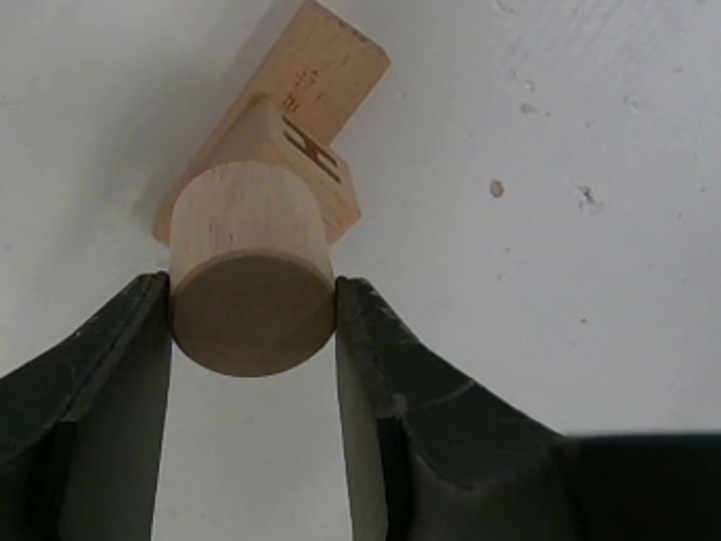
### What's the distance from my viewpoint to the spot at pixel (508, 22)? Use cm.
21.3 cm

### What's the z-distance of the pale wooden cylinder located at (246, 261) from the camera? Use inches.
5.2 in

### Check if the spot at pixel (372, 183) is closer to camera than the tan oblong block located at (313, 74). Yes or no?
no

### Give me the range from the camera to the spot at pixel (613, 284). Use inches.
10.2 in

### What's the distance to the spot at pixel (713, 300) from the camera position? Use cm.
26.8 cm

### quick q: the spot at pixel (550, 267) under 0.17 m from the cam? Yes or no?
no

